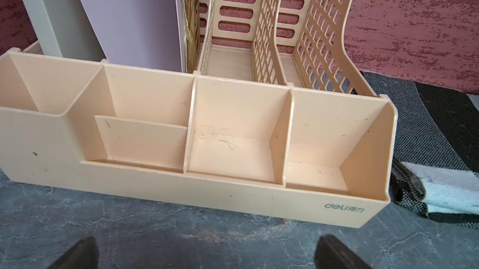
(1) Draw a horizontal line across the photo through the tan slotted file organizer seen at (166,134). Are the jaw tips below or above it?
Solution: below
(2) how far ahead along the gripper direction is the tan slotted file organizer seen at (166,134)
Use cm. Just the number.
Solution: 10.4
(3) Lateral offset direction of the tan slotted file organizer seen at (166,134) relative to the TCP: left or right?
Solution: left
